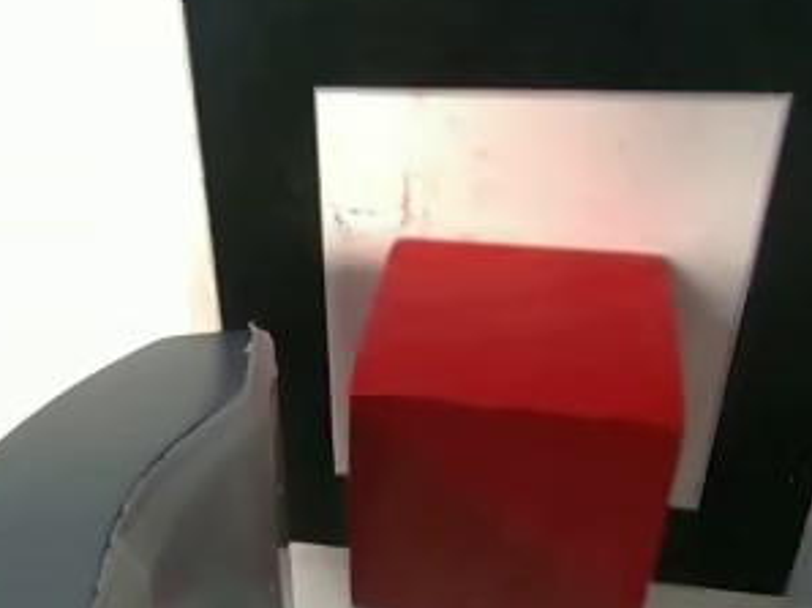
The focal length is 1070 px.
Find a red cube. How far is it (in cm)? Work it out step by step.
Pixel: (516, 396)
Edges: (350, 403), (674, 464)
Apparent span = sqrt((674 - 350)**2 + (464 - 403)**2) = 330 px
Actual span ~ 3.8 cm
Distance = focal length * actual span / apparent span = 1070 * 3.8 / 330 = 12.3 cm
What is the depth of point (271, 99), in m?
0.150
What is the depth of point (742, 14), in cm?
12.8
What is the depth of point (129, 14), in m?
0.147
